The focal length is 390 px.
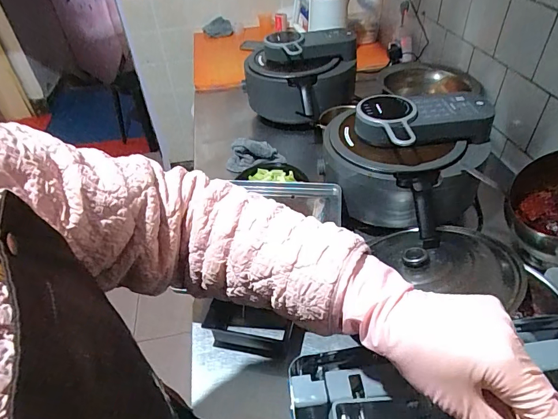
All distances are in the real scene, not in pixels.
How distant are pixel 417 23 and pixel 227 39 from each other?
74.4 centimetres

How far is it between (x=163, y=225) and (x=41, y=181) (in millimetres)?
101

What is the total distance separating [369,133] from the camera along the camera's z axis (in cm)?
78.5

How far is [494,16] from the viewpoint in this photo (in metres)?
0.995

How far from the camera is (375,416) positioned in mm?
349

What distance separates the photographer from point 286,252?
299 mm

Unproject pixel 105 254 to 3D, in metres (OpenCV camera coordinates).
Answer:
(-0.130, 0.033, 0.295)

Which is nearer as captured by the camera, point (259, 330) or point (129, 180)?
point (129, 180)

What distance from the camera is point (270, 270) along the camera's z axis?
0.995 ft

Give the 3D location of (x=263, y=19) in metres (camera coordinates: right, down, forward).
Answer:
(-0.070, -0.849, 1.720)

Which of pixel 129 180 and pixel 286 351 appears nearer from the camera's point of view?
pixel 129 180

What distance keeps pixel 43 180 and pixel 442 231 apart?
0.684 m

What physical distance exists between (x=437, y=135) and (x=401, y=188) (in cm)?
14.3

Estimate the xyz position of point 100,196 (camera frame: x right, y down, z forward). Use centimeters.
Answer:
(-12.7, -1.0, 27.9)

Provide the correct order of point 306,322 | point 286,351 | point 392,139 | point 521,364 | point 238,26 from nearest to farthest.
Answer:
1. point 521,364
2. point 306,322
3. point 286,351
4. point 392,139
5. point 238,26

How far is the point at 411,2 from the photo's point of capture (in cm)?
128.9

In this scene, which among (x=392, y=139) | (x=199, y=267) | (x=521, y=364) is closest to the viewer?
(x=521, y=364)

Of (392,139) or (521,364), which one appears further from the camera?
(392,139)

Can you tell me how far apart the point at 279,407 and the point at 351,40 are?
3.155 feet

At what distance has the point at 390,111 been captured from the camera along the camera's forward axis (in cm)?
77.4

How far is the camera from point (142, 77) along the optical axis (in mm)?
2135

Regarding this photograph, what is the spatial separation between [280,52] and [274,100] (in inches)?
5.55

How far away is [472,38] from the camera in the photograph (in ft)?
3.589
